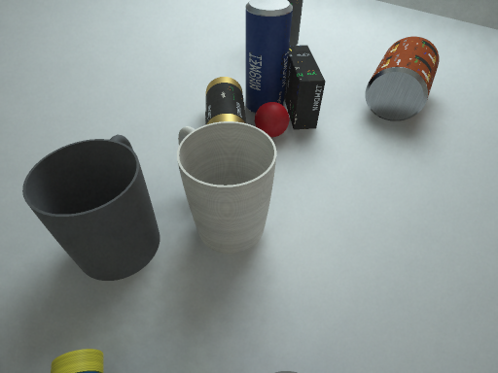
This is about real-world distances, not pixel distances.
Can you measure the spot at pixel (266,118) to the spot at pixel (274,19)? 11cm
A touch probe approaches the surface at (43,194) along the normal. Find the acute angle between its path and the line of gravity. 89 deg
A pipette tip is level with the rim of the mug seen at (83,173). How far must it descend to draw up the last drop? 8cm
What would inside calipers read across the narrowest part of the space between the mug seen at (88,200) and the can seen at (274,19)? 18cm
